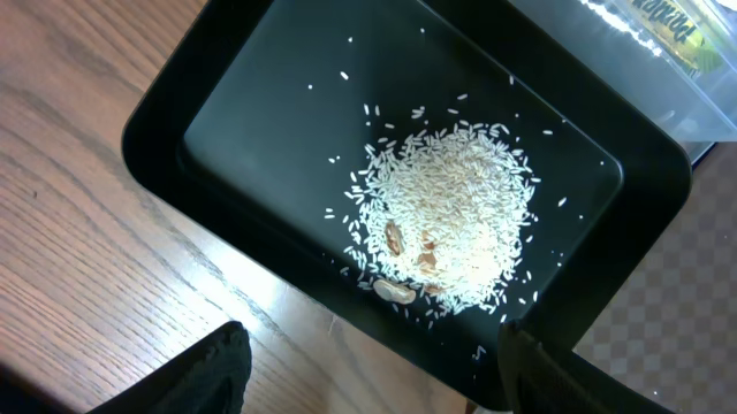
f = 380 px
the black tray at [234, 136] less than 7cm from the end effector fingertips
Nope
